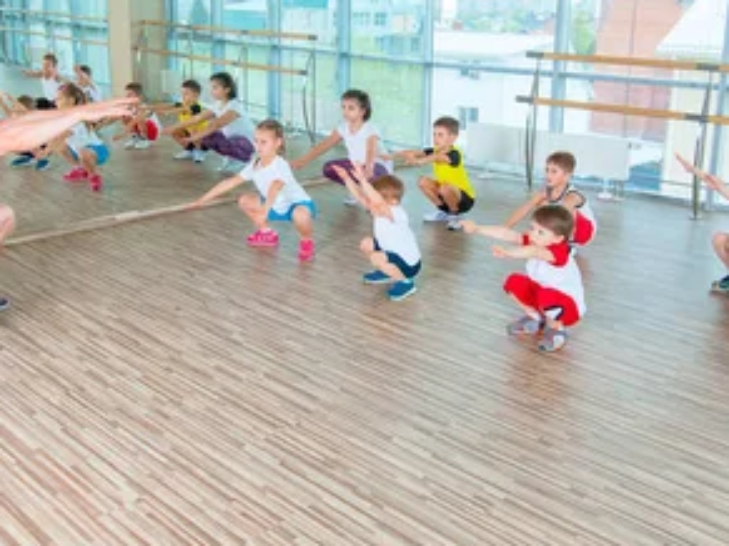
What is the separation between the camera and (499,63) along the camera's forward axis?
7.15m

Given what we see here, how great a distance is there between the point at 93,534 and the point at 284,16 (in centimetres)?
522

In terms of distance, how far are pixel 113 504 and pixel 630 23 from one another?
5.47 m

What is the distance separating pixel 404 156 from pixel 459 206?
539 mm

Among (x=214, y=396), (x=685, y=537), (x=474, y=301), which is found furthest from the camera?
(x=474, y=301)

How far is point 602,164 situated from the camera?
6.33m

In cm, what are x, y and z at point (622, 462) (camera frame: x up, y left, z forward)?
(-64, -88, 277)

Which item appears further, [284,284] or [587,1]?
[587,1]

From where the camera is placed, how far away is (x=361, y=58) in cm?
740

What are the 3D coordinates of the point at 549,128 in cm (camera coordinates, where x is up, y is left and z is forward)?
(128, -164, 691)

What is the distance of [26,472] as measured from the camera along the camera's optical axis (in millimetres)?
2695

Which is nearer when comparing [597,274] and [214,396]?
[214,396]

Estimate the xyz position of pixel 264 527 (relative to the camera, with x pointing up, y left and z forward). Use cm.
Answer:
(-72, 28, 241)

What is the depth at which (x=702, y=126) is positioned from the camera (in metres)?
5.78

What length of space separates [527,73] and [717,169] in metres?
1.84

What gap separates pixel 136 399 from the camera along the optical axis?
3168 mm

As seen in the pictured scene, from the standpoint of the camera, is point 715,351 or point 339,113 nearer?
point 715,351

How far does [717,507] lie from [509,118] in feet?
16.4

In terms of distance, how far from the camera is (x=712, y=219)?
5.88 m

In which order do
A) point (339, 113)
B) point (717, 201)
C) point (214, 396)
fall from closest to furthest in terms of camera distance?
point (214, 396) < point (717, 201) < point (339, 113)

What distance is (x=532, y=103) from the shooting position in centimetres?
652

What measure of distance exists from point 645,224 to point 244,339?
333 cm

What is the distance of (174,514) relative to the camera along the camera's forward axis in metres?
2.47
